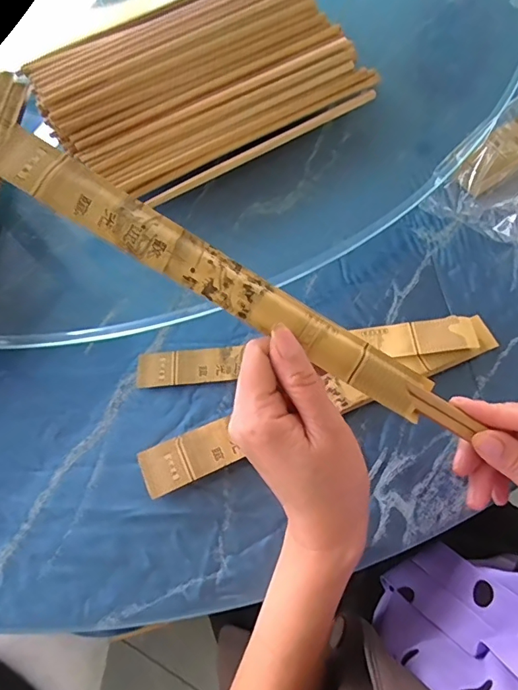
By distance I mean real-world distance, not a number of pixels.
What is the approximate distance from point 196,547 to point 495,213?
0.363 metres

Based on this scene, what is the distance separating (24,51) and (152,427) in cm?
122.4

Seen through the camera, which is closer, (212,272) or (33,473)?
(212,272)

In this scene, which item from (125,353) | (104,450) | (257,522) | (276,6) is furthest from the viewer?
(276,6)

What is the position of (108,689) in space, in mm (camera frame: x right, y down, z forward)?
(-289, 665, 901)

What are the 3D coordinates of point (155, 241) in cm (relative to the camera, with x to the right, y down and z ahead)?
(-5.4, -5.4, 25.5)

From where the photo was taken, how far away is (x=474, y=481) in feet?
0.873

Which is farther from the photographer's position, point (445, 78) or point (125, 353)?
point (445, 78)

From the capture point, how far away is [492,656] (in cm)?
23.6

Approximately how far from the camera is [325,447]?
241mm

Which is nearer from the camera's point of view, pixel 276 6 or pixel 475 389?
pixel 475 389

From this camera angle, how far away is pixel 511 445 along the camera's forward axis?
25.3 centimetres

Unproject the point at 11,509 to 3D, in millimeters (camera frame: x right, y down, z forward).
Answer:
(-182, 122, 355)

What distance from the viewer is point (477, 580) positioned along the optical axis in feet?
1.017

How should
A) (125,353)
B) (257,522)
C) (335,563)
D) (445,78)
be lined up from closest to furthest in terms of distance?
(335,563) < (257,522) < (125,353) < (445,78)

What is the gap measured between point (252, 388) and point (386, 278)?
0.213 meters

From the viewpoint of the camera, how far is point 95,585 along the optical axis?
0.326 meters

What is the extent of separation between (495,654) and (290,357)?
18.8 centimetres

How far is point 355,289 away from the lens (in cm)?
40.6

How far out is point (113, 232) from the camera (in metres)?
0.254

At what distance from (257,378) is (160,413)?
151 mm

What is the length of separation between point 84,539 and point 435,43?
0.596 m

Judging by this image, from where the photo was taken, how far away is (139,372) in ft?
1.279
